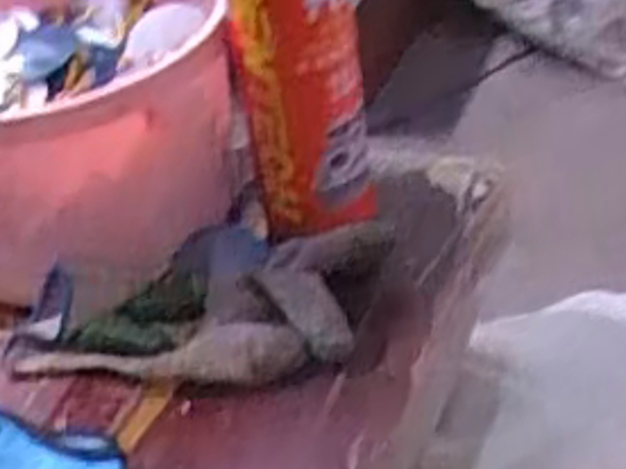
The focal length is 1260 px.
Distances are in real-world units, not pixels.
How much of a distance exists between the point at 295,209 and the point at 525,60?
1.356 m

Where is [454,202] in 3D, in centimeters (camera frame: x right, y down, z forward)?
(8.3, -1.9, 73.7)

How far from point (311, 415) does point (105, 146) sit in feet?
0.563

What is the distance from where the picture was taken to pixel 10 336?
0.675 m

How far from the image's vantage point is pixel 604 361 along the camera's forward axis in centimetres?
89.4

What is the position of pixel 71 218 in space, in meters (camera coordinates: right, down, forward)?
(-0.131, -0.009, 0.679)

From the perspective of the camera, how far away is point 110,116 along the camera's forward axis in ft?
2.066

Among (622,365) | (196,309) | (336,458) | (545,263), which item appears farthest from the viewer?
(545,263)

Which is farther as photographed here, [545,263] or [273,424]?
[545,263]

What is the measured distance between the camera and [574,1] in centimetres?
193.0

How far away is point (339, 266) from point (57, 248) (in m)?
0.162

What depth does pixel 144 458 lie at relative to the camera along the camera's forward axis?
60.6 cm

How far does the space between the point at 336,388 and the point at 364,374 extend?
1.8cm

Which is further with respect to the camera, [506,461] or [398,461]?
[506,461]

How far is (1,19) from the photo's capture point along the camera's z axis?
77.7 centimetres

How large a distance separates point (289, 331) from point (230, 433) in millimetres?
64

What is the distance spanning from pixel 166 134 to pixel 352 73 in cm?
10.6

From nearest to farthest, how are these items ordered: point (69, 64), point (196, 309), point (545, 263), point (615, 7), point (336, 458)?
point (336, 458) → point (196, 309) → point (69, 64) → point (545, 263) → point (615, 7)

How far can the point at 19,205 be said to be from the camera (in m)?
0.668

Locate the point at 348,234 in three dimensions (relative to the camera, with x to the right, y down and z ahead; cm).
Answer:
(1.9, 0.0, 69.0)

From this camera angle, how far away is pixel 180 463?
601 mm

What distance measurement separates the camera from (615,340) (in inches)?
36.26

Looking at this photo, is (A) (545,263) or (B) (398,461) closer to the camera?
(B) (398,461)
